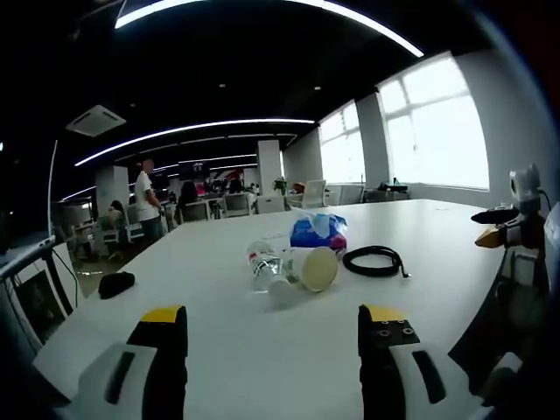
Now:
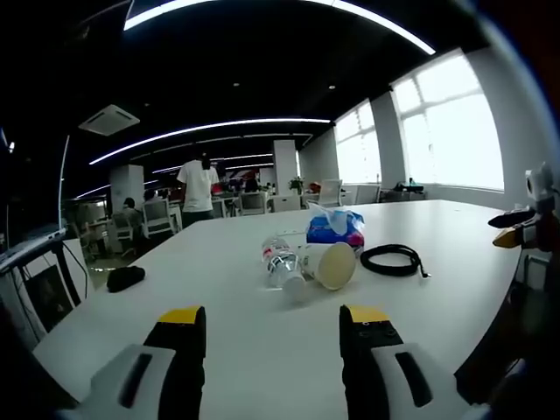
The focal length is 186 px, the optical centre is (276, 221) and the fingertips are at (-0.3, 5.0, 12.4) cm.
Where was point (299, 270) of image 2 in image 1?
[284, 274]
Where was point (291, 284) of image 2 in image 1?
[276, 288]
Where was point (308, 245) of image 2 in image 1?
[292, 249]
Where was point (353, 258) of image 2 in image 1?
[335, 261]
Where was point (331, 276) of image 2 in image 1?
[314, 278]
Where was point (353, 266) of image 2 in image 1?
[336, 268]
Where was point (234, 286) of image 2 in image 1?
[220, 290]
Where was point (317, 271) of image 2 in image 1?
[301, 274]
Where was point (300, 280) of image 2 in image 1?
[285, 283]
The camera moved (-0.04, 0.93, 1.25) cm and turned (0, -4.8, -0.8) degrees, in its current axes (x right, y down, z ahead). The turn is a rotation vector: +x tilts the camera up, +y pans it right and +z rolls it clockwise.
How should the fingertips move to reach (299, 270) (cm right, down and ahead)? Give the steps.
Match in image 1: (284, 274)
Lens distortion: small
Corrected for the turn = (284, 274) rotated by (0, 4.8, 0.8) degrees = (299, 275)
Shift in y = 275 - 270 = 5 px, too small to triangulate
Depth by eye: about 25.6 cm
Right of the camera: about 3.2 cm
Down from the camera: about 6.9 cm
Offset = (right, down, depth) - fingertips = (3.2, 6.9, 25.6) - (-0.3, 5.0, 12.4) = (3.5, 1.9, 13.2) cm
Between the fingers? no
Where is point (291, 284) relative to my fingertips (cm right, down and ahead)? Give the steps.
Match in image 1: (276, 288)
Lens distortion: small
Corrected for the turn = (276, 288) rotated by (0, 4.8, 0.8) degrees = (291, 288)
Shift in y = 288 - 284 = 4 px, too small to triangulate
Depth by eye: about 23.7 cm
Right of the camera: about 2.0 cm
Down from the camera: about 8.4 cm
Offset = (right, down, depth) - fingertips = (2.0, 8.4, 23.7) - (-0.3, 5.0, 12.4) = (2.3, 3.4, 11.3) cm
Between the fingers? no
